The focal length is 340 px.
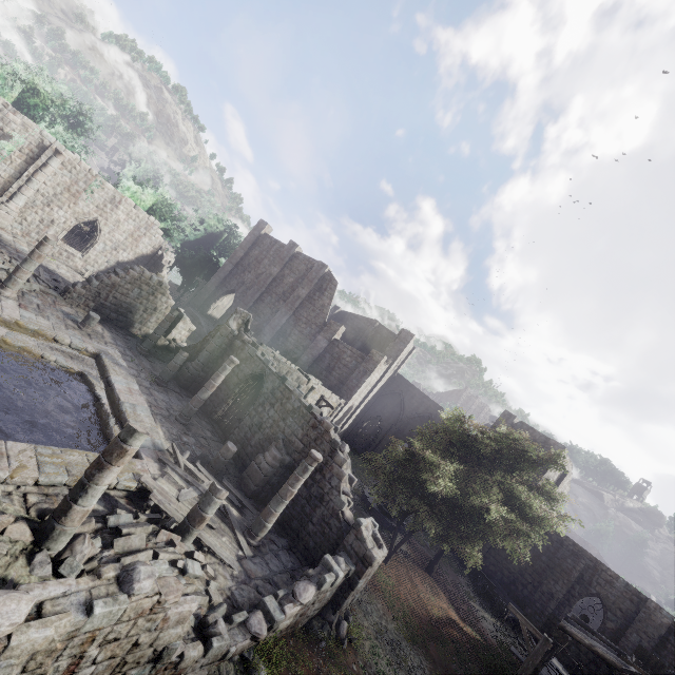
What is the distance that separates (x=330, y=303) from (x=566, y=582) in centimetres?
2873

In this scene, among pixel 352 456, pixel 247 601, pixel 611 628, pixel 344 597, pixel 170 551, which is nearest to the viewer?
pixel 170 551

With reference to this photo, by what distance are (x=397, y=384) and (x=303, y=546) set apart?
26.0 meters

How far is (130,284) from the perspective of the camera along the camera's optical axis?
69.6ft

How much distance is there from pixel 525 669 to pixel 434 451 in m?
9.58

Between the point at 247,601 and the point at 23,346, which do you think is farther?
the point at 23,346

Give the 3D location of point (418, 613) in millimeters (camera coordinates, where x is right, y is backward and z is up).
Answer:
(4139, -17312, -14148)

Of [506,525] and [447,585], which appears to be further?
[447,585]

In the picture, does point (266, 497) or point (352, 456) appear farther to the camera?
point (352, 456)

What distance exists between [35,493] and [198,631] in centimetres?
521

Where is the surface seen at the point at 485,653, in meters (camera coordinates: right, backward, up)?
(8.11, -18.47, -17.29)

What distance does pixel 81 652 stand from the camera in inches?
191

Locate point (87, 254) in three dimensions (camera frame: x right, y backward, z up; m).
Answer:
(-20.05, -27.02, 6.63)

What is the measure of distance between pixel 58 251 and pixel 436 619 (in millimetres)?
35099

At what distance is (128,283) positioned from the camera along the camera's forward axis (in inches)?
830

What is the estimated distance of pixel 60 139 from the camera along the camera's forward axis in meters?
24.1

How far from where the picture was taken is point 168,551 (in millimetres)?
8578

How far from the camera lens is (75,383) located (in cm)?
1370

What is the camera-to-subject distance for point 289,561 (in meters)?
12.9

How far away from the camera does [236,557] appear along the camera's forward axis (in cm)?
1128

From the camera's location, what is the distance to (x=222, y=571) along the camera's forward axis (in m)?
10.3

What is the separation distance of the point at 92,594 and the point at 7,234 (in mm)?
27611

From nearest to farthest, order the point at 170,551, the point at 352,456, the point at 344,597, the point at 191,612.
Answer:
the point at 191,612 < the point at 170,551 < the point at 344,597 < the point at 352,456
